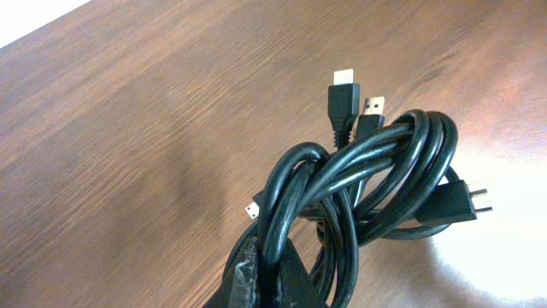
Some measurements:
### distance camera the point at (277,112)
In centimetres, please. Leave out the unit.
34.5

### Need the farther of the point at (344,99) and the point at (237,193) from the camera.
point at (237,193)

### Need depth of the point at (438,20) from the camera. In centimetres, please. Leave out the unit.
43.0

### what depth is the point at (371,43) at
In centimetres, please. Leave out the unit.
40.0

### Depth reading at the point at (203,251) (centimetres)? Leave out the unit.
27.9

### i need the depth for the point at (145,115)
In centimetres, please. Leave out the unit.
32.8

